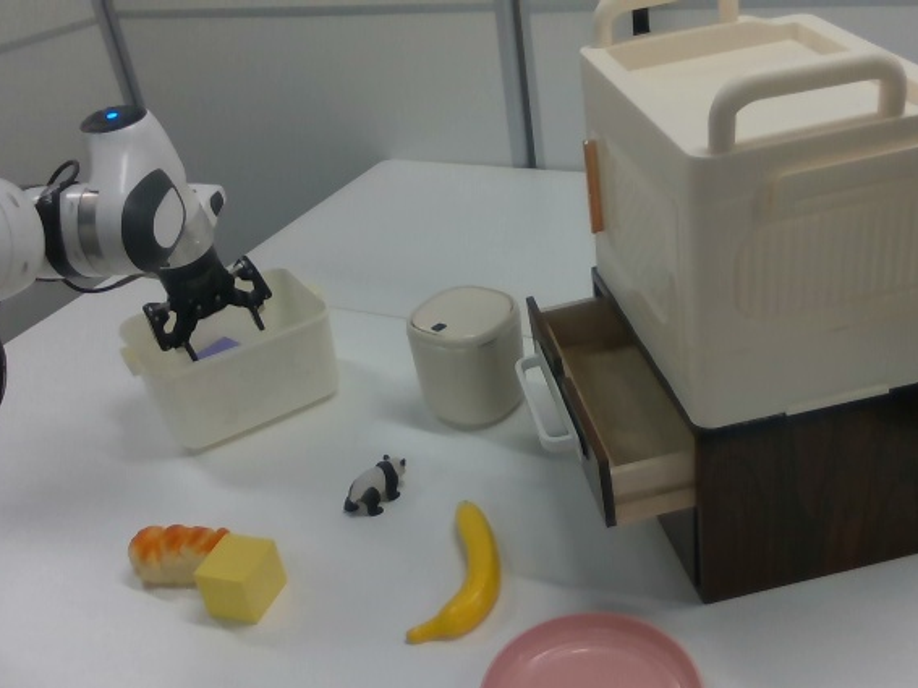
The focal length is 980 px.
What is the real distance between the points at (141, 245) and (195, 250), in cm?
13.5
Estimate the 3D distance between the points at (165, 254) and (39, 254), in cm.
22.6
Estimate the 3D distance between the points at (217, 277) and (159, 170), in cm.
17.4
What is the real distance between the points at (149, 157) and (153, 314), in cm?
22.8
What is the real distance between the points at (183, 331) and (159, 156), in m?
0.254
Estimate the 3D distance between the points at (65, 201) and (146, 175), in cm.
8.3
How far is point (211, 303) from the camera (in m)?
1.222
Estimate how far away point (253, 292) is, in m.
1.265
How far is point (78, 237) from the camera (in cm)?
98.5
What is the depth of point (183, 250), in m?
1.117
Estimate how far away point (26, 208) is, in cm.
79.5
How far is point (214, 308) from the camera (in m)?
1.230
